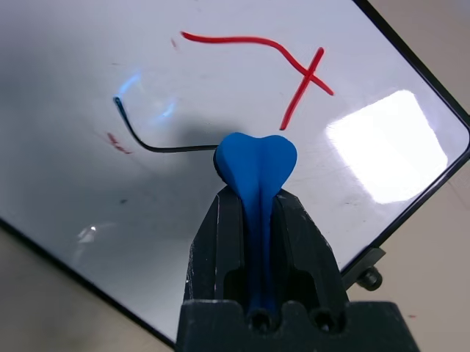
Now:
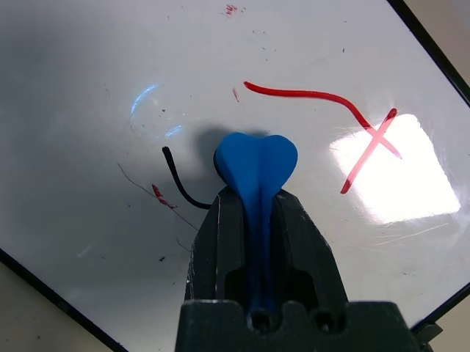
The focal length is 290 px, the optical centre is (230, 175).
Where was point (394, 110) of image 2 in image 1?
[321, 49]
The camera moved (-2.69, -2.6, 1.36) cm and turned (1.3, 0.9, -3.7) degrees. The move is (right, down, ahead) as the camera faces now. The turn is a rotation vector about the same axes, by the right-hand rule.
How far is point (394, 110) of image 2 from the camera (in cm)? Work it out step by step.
Match in image 1: (321, 49)
Lens distortion: small
Corrected for the turn = (321, 49) rotated by (-1.3, -0.9, 3.7) degrees = (323, 63)
Parallax in x = 323 - 394 = -71 px
Pixels from centre = 323 - 230 = 93 px
Depth = (focal length * move right - pixels from centre * move ahead) / parallax = (290 * (-2.69) - 93 * 1.36) / (-71) = (-780.1 - 126.48) / (-71) = -906.58 / (-71) = 12.8 cm
